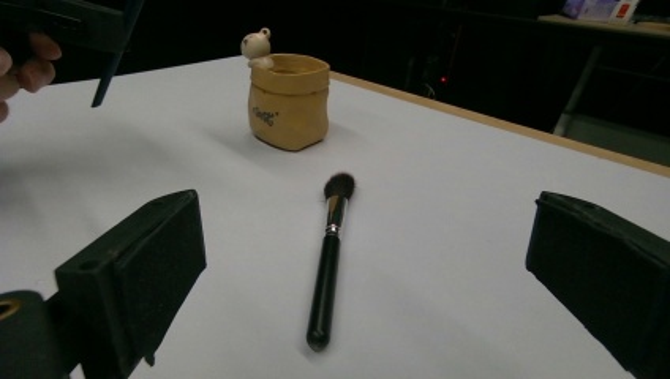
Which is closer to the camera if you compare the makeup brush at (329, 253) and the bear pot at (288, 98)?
Going with the makeup brush.
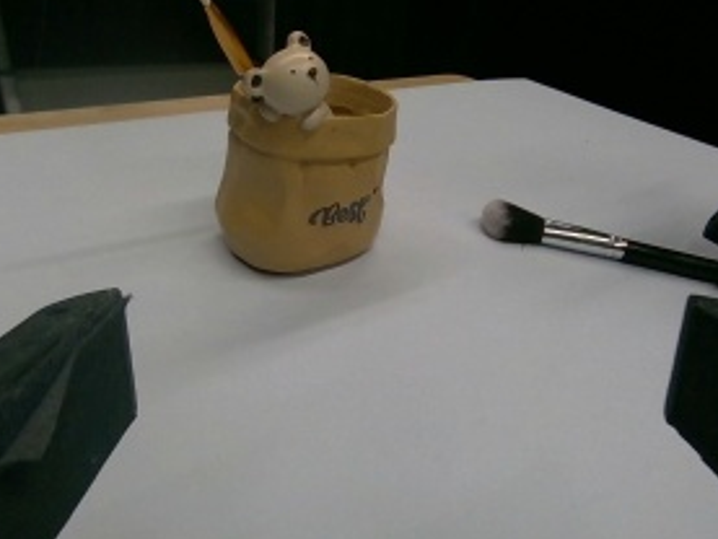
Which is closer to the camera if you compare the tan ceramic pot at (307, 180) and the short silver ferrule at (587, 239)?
Going with the tan ceramic pot.
